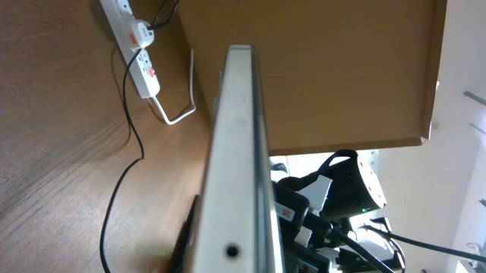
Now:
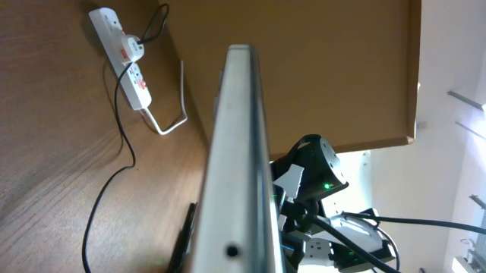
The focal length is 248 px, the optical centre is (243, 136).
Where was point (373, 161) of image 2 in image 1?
[381, 160]
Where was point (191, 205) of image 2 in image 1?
[196, 196]
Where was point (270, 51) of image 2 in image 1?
[283, 42]
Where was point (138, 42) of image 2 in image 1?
[148, 27]
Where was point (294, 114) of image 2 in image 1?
[304, 108]
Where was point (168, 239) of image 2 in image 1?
[171, 230]
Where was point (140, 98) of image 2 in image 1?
[148, 86]
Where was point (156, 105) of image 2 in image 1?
[165, 94]
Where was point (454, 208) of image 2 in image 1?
[462, 212]
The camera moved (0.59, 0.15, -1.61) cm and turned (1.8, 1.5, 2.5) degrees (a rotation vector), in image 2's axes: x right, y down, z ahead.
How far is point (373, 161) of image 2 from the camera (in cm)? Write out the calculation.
Same point in image 1: (381, 160)
Lens distortion: small
With the camera's turn undone = (381, 160) rotated by (-1.8, -1.5, -2.5) degrees = (374, 162)
Shift in x = 374 − 373 = 1 px, too small to triangulate
Depth ≈ 279.1 cm
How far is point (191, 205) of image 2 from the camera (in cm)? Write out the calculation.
Same point in image 1: (196, 196)
Lens distortion: small
With the camera's turn undone = (196, 196) rotated by (-1.8, -1.5, -2.5) degrees = (192, 207)
Shift in y = 207 − 205 = 2 px, too small to triangulate
Depth ≈ 74.3 cm
